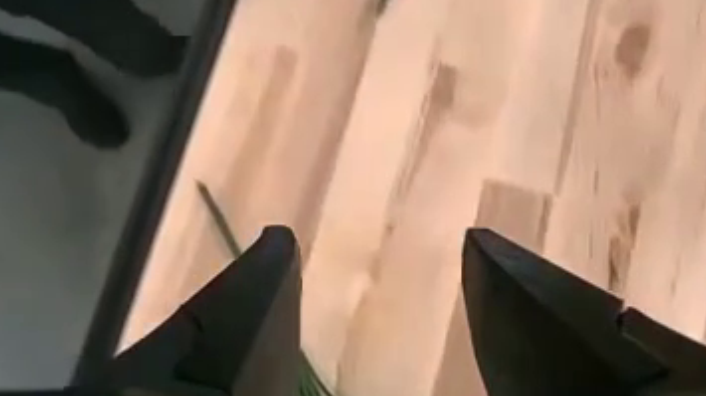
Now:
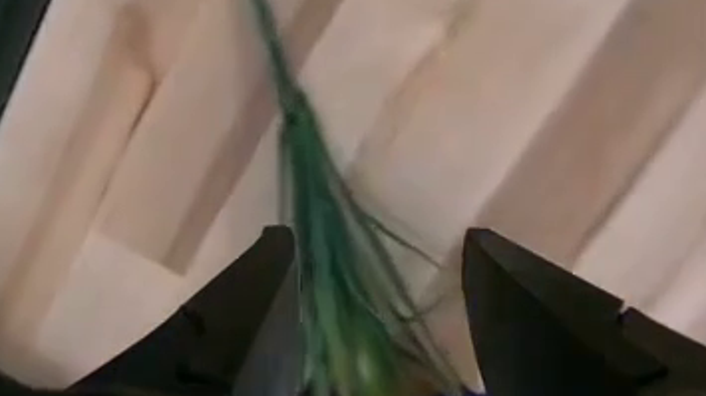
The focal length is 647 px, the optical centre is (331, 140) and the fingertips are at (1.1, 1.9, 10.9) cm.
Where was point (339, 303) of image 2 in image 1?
out of view
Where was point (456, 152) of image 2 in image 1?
[400, 355]
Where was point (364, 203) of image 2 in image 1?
out of view
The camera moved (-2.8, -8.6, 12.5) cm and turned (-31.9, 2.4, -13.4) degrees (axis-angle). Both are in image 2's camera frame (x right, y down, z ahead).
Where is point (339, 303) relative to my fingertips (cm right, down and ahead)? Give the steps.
In image 1: out of view, so can't triangulate
Estimated depth ≈ 24.3 cm
Right of the camera = (x - centre x) · depth / focal length = (339 - 331) · 24.3 / 647 = 0.3 cm
Down from the camera = (y - centre y) · depth / focal length = (303 - 140) · 24.3 / 647 = 6.1 cm
From the fingertips = (right, down, depth) - fingertips = (0.3, 6.1, 24.3) - (1.1, 1.9, 10.9) = (-0.8, 4.2, 13.4) cm
Between the fingers? no
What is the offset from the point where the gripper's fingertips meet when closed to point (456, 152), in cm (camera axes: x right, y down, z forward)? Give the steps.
In image 1: (400, 355)
Lens distortion: small
With the camera's turn undone = (400, 355) rotated by (31.9, -2.4, 13.4) degrees = (363, -6)
Parallax in y = -6 - 152 = -158 px
Pixels from centre = -6 - 140 = -146 px
Depth = (focal length · move down - pixels from centre · move ahead) / parallax = (647 · (-8.6) - (-146) · 12.5) / (-158) = (-5564.2 - (-1825)) / (-158) = -3739.2 / (-158) = 23.7 cm
Right of the camera = (x - centre x) · depth / focal length = (456 - 331) · 23.7 / 647 = 4.6 cm
Down from the camera = (y - centre y) · depth / focal length = (152 - 140) · 23.7 / 647 = 0.4 cm
From the fingertips = (right, down, depth) - fingertips = (4.6, 0.4, 23.7) - (1.1, 1.9, 10.9) = (3.5, -1.5, 12.8) cm
Between the fingers? no
